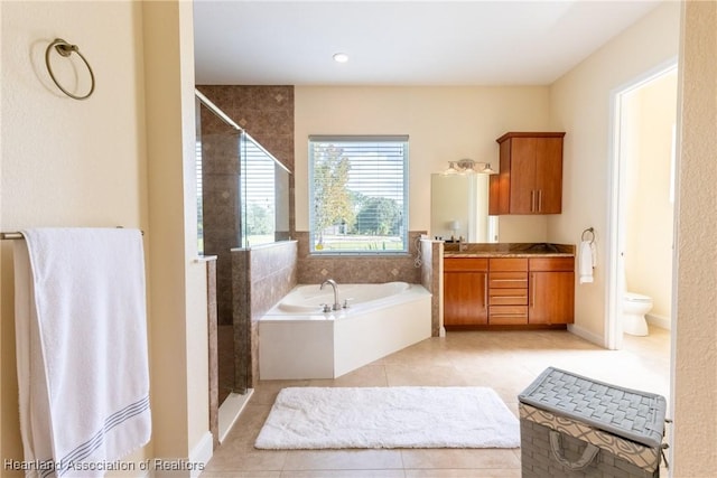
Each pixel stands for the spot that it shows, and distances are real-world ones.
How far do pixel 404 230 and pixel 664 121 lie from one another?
317 cm

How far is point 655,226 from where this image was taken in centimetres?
385

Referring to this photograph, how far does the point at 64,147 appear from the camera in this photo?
1045mm

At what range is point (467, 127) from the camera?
406 centimetres

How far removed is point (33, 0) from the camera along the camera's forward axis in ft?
3.14

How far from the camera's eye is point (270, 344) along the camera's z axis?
101 inches

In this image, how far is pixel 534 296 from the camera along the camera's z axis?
3674 millimetres

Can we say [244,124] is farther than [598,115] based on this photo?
Yes

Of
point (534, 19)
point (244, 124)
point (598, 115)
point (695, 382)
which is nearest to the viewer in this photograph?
point (695, 382)

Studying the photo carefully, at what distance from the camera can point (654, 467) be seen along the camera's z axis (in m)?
1.08

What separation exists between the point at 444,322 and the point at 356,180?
1.99 meters

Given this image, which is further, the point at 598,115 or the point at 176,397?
the point at 598,115

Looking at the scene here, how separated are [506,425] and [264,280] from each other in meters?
1.96

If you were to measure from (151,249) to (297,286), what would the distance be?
2552 mm

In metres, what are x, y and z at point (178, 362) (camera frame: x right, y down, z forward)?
(-0.81, 0.55, 1.47)

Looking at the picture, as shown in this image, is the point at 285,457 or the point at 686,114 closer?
the point at 686,114

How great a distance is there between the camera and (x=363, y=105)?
158 inches

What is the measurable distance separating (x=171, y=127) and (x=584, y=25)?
3.35 metres

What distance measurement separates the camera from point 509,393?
2.31m

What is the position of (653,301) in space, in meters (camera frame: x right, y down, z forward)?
(3.49, 0.74, 3.87)

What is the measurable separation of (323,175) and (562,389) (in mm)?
3313

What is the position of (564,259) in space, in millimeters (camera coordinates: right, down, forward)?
(2297, 225, 3654)

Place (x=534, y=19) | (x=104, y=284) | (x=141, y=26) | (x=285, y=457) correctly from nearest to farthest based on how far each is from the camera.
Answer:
(x=104, y=284)
(x=141, y=26)
(x=285, y=457)
(x=534, y=19)
